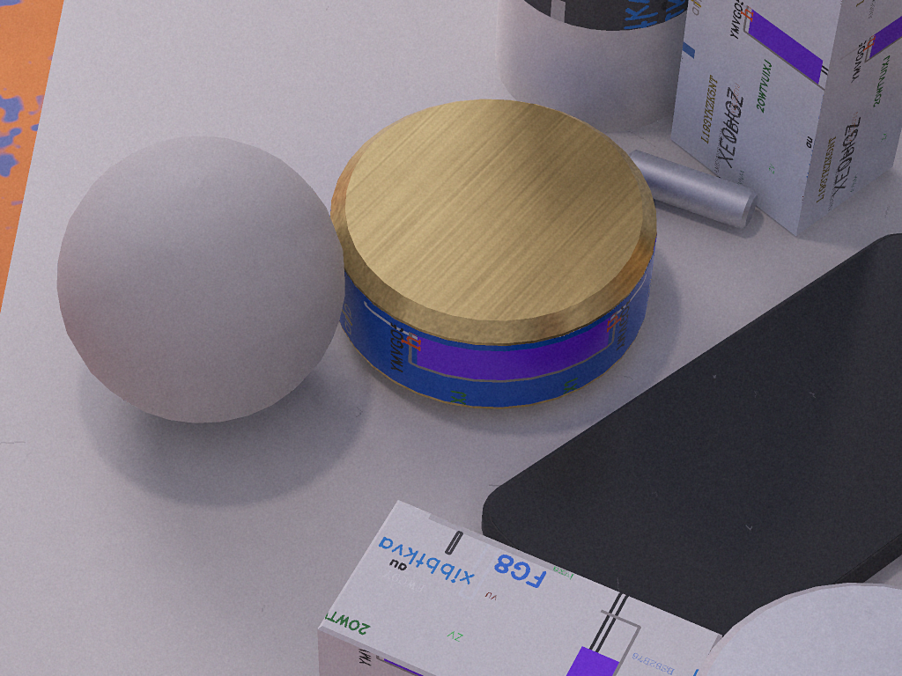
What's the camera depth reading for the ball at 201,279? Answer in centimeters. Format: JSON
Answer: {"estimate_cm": 58.7}
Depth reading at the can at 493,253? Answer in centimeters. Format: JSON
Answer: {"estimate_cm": 63.1}
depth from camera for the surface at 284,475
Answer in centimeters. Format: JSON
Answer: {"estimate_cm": 62.9}
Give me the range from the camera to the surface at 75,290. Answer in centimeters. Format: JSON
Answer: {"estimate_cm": 60.1}
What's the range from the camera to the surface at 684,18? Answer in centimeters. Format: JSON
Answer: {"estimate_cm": 68.4}
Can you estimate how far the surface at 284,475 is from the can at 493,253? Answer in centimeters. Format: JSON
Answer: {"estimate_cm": 7.8}
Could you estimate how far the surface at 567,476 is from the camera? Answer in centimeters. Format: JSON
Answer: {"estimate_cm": 62.1}
